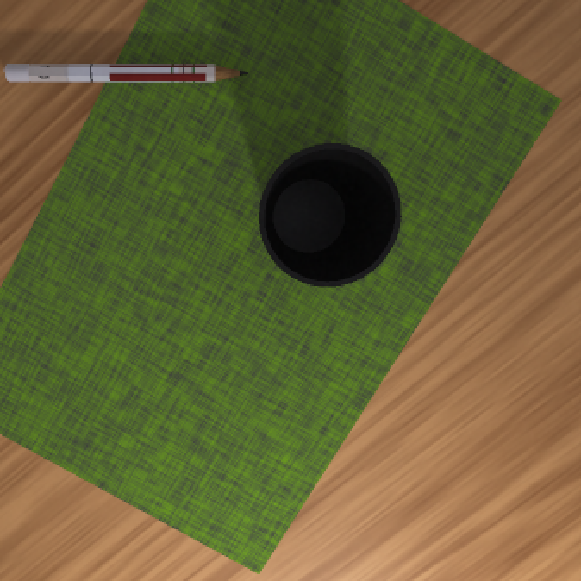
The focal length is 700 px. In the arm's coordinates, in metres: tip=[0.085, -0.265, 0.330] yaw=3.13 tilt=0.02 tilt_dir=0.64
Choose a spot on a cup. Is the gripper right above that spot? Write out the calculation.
Cup: pixel (330, 214)
Going straight down, the gripper lands at: (231, 304)
Error right in the picture: about 0.063 m
Error up in the picture: about 0.056 m
Picture right, in the arm's axes = (cos(yaw), sin(yaw)) = (cos(3.13), sin(3.13)) = (-1.000, 0.012)
Picture up, in the arm's axes = (-sin(yaw), cos(yaw)) = (-0.012, -1.000)
Move = error right * picture right + error up * picture up = 0.063 * (-1.000, 0.012) + 0.056 * (-0.012, -1.000) = (-0.064, -0.055) m
Goal = tip + move = (0.085, -0.265) + (-0.064, -0.055) = (0.021, -0.320) m
Distance to move = sqrt((-0.064)^2 + (-0.055)^2) = 0.084 m
Lined up (within 0.02 m)? 0.084 >= 0.02, so no
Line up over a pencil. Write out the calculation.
Pencil: pixel (119, 73)
Going straight down, the gripper lands at: (231, 304)
Error right in the picture: about -0.065 m
Error up in the picture: about 0.142 m
Picture right, in the arm's axes = (cos(yaw), sin(yaw)) = (cos(3.13), sin(3.13)) = (-1.000, 0.012)
Picture up, in the arm's axes = (-sin(yaw), cos(yaw)) = (-0.012, -1.000)
Move = error right * picture right + error up * picture up = -0.065 * (-1.000, 0.012) + 0.142 * (-0.012, -1.000) = (0.063, -0.143) m
Goal = tip + move = (0.085, -0.265) + (0.063, -0.143) = (0.148, -0.408) m
Distance to move = sqrt(0.063^2 + (-0.143)^2) = 0.156 m
Lined up before moving (within 0.02 m)? 0.156 >= 0.02, so no
